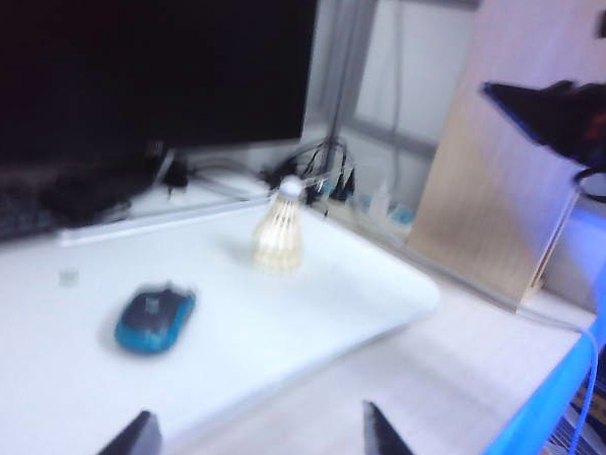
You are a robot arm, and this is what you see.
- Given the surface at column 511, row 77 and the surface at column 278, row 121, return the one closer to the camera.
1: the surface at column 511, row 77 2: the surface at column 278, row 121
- 1
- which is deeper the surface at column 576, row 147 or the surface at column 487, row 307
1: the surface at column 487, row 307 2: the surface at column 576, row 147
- 1
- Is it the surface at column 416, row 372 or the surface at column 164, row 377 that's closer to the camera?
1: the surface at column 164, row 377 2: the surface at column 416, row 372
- 1
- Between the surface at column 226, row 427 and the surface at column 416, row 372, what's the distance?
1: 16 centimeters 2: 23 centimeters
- 2
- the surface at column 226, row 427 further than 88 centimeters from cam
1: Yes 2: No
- 2
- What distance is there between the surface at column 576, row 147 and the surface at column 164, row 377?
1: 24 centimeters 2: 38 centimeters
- 2
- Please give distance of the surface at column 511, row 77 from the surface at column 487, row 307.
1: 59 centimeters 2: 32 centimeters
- 2
